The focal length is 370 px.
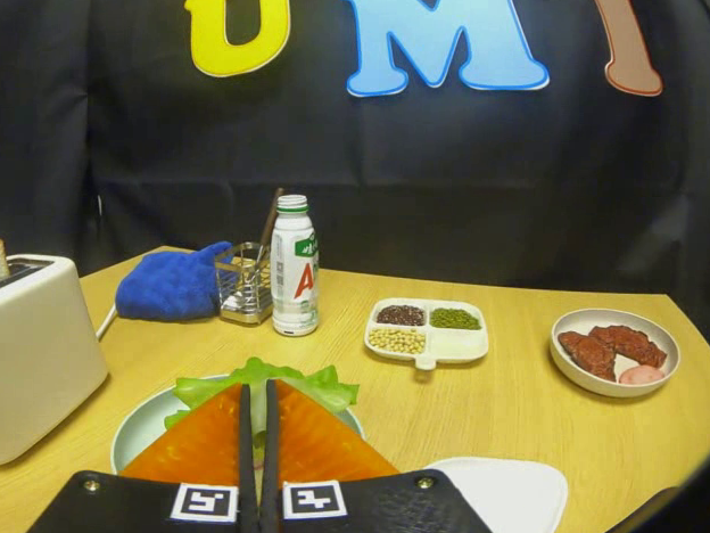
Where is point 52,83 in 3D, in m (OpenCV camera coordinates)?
(-0.795, -0.580, 0.647)

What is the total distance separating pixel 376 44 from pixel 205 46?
1.276 ft

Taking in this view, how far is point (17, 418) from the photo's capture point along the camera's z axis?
190 millimetres

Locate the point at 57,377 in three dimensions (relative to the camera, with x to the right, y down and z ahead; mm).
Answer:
(-260, 127, 246)

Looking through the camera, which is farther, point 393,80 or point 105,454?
point 393,80

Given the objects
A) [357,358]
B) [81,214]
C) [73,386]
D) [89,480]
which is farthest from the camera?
[81,214]

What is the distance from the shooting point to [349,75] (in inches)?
22.62

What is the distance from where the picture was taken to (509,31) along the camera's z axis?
0.453 metres

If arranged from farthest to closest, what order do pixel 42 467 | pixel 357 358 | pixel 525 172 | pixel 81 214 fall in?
1. pixel 81 214
2. pixel 525 172
3. pixel 357 358
4. pixel 42 467

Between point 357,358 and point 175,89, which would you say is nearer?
point 357,358

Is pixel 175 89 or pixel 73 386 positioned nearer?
pixel 73 386

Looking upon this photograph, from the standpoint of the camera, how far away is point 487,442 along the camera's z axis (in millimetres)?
297

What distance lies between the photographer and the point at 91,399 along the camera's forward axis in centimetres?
30.4

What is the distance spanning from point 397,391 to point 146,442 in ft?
0.836

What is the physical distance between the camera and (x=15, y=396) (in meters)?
0.191

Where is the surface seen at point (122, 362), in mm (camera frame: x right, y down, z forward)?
(-278, 145, 382)

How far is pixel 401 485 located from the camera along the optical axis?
0.236 ft

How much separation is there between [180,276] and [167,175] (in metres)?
0.410

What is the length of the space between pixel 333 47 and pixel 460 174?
0.341 meters

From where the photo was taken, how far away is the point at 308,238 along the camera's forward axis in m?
0.444

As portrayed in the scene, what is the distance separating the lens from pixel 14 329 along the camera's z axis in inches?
7.71

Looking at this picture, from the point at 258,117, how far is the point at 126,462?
2.236ft

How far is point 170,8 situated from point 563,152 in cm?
92.1
